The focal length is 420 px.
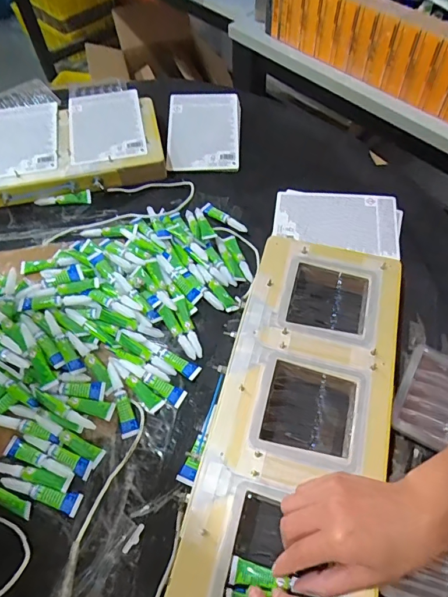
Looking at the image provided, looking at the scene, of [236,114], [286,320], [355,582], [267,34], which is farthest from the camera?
[267,34]

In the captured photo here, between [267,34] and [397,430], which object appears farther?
[267,34]

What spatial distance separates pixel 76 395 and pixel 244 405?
0.186 m

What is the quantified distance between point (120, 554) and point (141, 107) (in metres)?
0.635

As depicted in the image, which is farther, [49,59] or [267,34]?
[49,59]

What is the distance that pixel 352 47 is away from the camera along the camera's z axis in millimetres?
762

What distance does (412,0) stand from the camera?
0.773 metres

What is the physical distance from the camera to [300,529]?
12.98 inches

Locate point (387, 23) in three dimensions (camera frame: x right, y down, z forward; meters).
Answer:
(0.264, -0.444, 0.686)

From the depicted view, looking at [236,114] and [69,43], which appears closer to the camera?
[236,114]

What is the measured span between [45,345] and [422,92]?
674mm

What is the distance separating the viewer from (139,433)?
45.2 cm

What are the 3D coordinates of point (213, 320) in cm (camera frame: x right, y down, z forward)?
(-1.3, 2.8, 52.9)

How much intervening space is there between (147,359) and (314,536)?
255mm

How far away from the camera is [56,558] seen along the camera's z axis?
1.305 feet

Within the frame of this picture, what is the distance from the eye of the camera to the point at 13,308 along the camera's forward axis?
502 mm

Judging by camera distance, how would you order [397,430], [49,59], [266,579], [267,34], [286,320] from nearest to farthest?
[266,579] < [397,430] < [286,320] < [267,34] < [49,59]

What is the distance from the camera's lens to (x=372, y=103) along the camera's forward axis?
29.44 inches

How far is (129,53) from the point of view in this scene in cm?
163.3

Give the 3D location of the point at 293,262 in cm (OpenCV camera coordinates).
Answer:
(8.6, -4.5, 52.8)

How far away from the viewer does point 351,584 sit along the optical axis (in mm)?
320

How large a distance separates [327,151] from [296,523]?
0.594 meters

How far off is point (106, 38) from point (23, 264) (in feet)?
4.522
